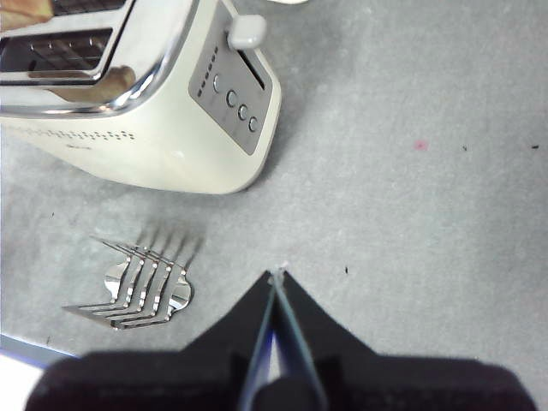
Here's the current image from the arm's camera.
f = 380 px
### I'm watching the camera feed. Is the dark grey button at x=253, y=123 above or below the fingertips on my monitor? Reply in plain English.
In the picture, the dark grey button at x=253, y=123 is above the fingertips.

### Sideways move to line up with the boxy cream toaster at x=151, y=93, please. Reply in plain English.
The left/right displacement of the boxy cream toaster at x=151, y=93 relative to the tool tip is 0.084 metres to the left.

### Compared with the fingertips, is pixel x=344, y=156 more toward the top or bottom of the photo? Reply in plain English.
Pixel x=344, y=156 is closer to the top edge than the fingertips.

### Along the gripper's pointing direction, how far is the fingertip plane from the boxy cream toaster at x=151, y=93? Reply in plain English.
Counting only the direction the gripper points, the boxy cream toaster at x=151, y=93 is ahead of the jaw tips by 0.146 metres.

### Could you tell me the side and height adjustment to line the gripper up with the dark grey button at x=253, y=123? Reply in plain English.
The alignment correction needed for the dark grey button at x=253, y=123 in the tool frame is 0.024 metres to the left and 0.013 metres up.

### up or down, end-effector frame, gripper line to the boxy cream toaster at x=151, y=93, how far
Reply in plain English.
In the gripper's frame, the boxy cream toaster at x=151, y=93 sits relative to its pointing line, up or down, at 0.048 metres up.

